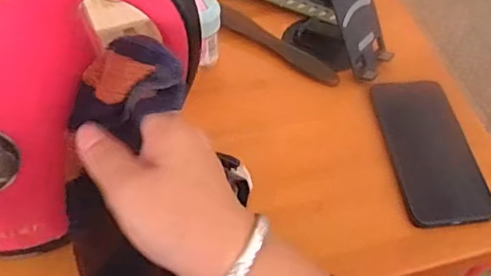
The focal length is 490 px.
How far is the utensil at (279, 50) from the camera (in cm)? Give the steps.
Edge pixels: (220, 12), (338, 83)
Real span ≈ 15.2 cm
Span in pixels = √((338 − 220)² + (83 − 12)²) = 138 px
Depth = focal length × real span / span in pixels = 490 × 15.2 / 138 = 54.0 cm
